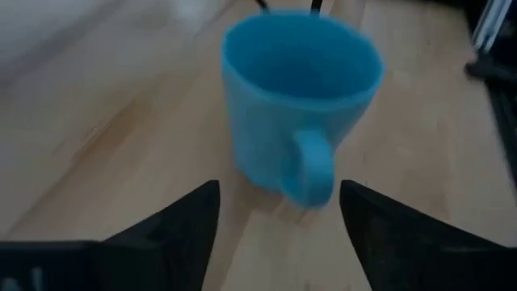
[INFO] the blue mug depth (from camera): 0.185 metres.
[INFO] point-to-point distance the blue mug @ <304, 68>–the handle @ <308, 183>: 0.098 metres.
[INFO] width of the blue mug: 0.071 metres.
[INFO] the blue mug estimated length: 0.116 metres.
